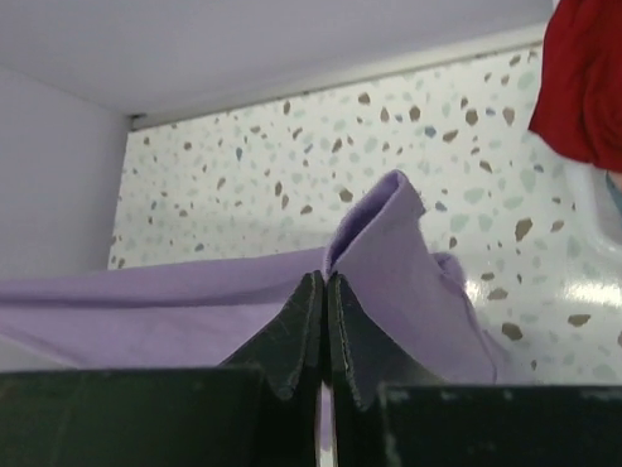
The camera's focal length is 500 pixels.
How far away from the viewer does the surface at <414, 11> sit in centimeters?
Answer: 53.5 cm
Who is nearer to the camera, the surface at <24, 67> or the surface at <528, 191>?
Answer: the surface at <528, 191>
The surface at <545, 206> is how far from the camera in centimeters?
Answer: 48.0 cm
